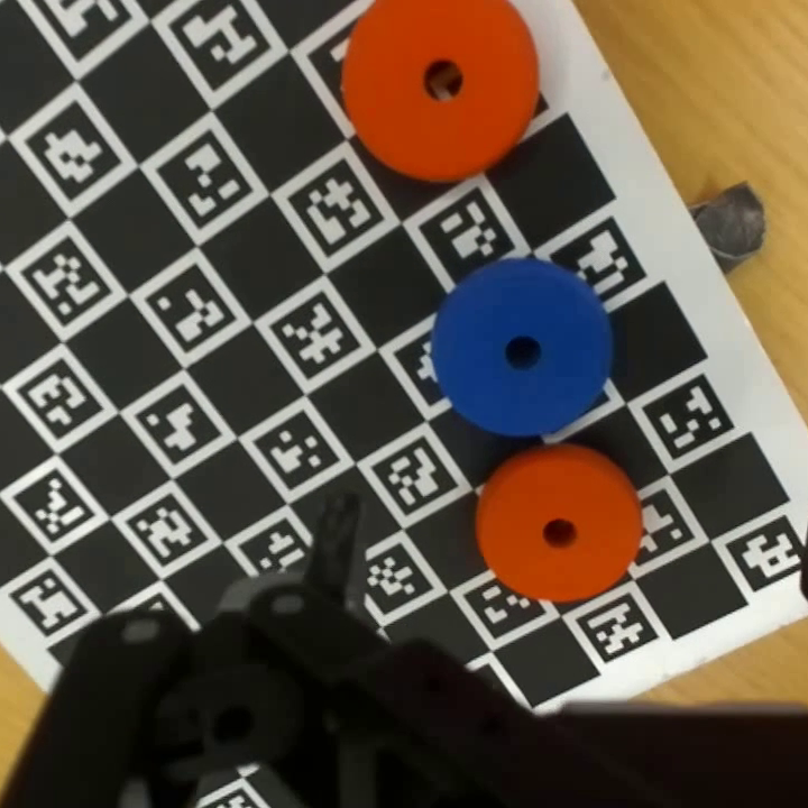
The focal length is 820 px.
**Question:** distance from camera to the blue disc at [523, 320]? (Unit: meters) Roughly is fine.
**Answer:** 0.17

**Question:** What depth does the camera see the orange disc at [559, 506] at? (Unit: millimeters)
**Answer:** 180

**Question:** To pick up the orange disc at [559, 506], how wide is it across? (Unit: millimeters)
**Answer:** 37

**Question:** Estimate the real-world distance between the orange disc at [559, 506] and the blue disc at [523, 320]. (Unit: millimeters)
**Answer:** 42

